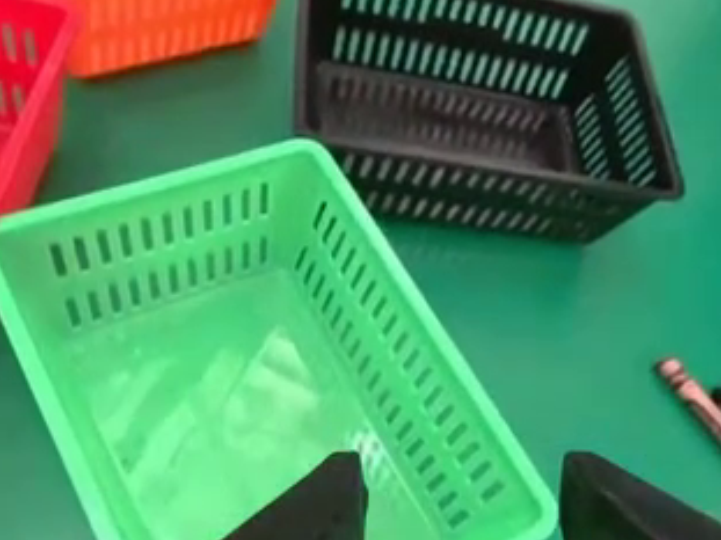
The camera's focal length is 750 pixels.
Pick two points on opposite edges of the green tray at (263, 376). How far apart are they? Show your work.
Actual size: about 11.5 cm
Opposite edges: (78, 498), (420, 292)
Apparent size = sqrt((420 - 78)^2 + (498 - 292)^2) = 399 px
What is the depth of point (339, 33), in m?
0.34
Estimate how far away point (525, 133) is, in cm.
36.7
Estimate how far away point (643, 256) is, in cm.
35.2
